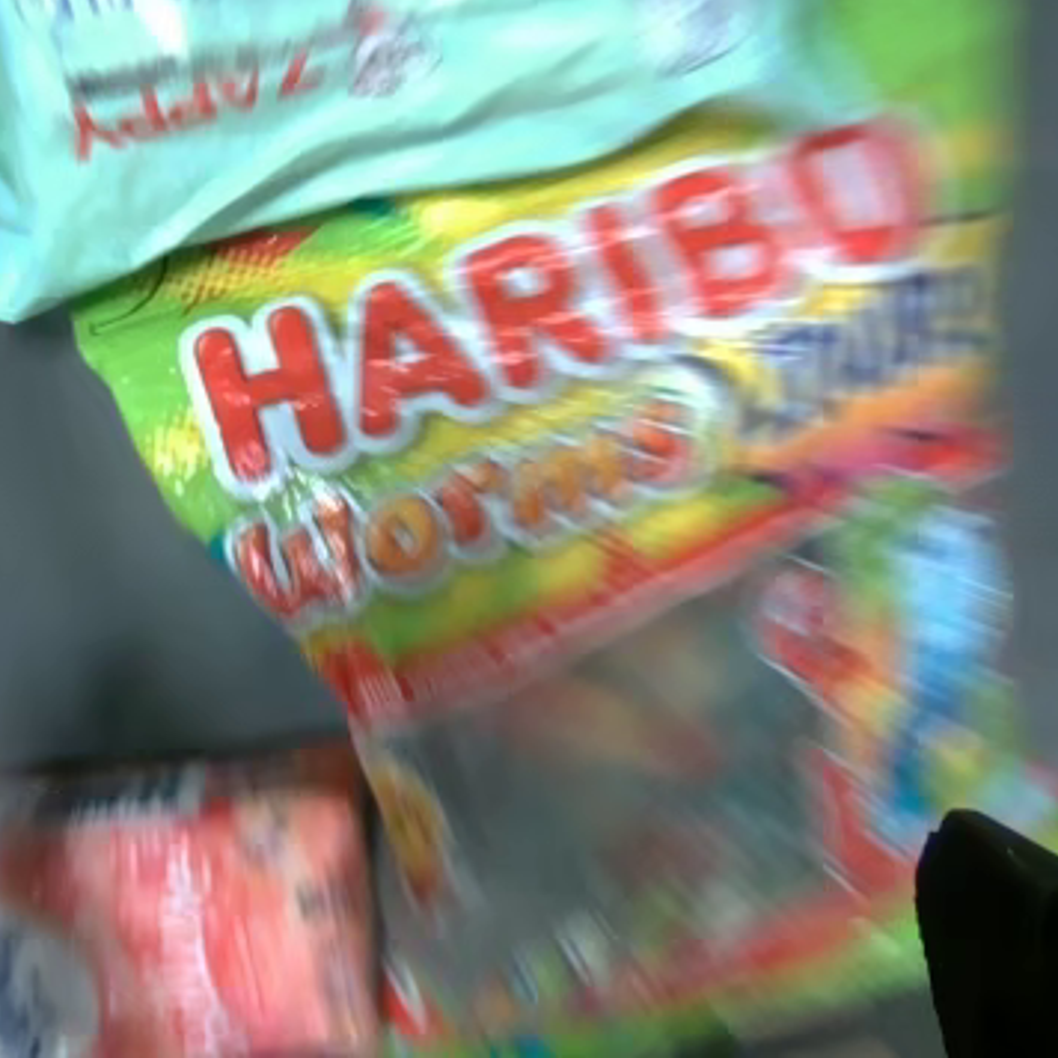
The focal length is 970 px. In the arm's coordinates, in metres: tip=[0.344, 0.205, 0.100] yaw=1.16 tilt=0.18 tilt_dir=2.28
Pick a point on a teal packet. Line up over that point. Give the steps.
Teal packet: at (167, 117)
Where the gripper would land: (404, 565)
Offset right in the image ≈ -0.034 m
Offset up in the image ≈ 0.075 m
Image right, in the arm's axes = (cos(yaw), sin(yaw)) = (cos(1.16), sin(1.16)) = (0.399, 0.917)
Image up, in the arm's axes = (-sin(yaw), cos(yaw)) = (-0.917, 0.399)
Move = offset right × image right + offset up × image up = -0.034 × (0.399, 0.917) + 0.075 × (-0.917, 0.399) = (-0.082, -0.001) m
New position = tip + move = (0.344, 0.205) + (-0.082, -0.001) = (0.262, 0.204) m
Length of the move = √((-0.082)² + (-0.001)²) = 0.082 m
Lined up before moving (within 0.02 m)? 0.082 ≥ 0.02, so no
